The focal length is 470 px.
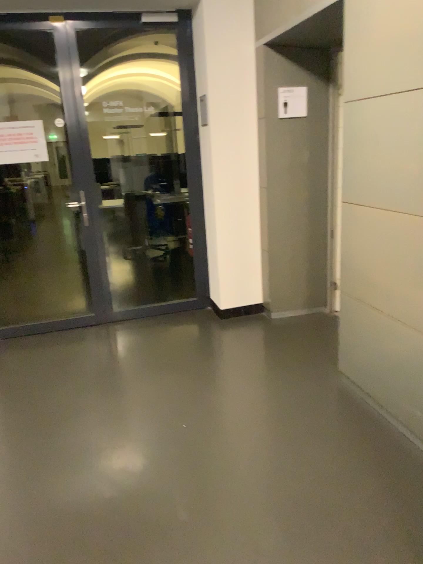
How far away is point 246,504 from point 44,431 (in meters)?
1.20

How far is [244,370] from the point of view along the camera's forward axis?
303 cm

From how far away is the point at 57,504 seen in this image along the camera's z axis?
1966 millimetres

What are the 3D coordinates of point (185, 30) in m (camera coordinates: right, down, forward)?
(-0.20, -1.93, 3.68)

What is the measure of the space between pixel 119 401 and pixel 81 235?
1.64 metres

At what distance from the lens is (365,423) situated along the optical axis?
240 cm

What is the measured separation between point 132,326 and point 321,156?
2.05 metres

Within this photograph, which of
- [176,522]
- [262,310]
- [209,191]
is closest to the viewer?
[176,522]

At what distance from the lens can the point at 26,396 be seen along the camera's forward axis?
9.43 feet

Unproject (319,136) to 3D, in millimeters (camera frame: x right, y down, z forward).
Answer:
(832, -1064, 3561)

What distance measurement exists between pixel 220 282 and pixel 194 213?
2.08ft

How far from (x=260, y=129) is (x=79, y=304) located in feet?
7.38

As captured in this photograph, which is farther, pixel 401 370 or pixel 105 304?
pixel 105 304

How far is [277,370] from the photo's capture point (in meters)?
3.00

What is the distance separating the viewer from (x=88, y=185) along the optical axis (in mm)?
3746

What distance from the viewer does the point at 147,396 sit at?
2.78 m

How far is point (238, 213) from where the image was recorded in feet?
12.4

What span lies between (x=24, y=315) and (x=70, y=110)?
1.79 metres

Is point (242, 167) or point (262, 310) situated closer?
point (242, 167)

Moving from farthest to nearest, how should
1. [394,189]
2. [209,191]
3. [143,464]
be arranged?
1. [209,191]
2. [143,464]
3. [394,189]

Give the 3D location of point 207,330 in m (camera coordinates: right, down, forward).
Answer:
(-0.03, 0.44, 3.72)

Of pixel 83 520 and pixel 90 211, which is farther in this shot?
pixel 90 211

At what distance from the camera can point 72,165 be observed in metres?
3.69
